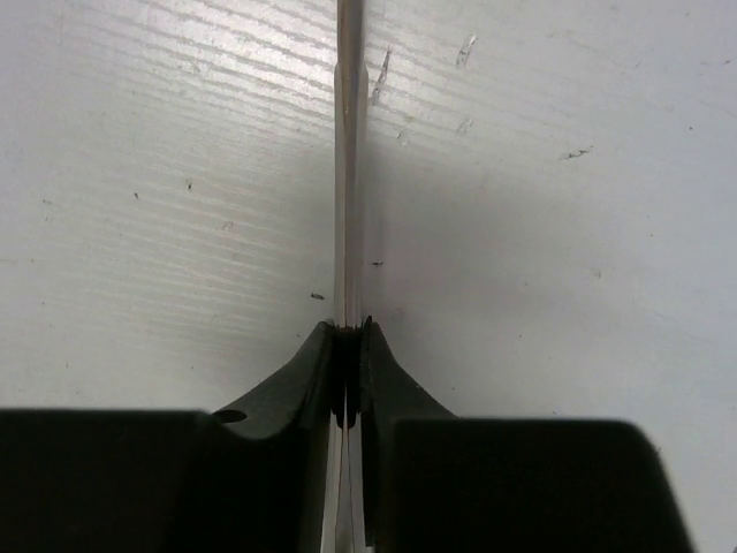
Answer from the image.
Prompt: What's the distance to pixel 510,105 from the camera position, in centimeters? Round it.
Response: 13

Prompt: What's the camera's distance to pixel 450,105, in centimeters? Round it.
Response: 13

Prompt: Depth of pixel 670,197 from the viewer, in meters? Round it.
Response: 0.14

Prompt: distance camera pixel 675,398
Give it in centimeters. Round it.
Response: 16

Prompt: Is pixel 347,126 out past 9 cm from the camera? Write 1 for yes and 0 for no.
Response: 1

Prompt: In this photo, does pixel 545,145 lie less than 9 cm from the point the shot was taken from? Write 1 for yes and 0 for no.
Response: 0

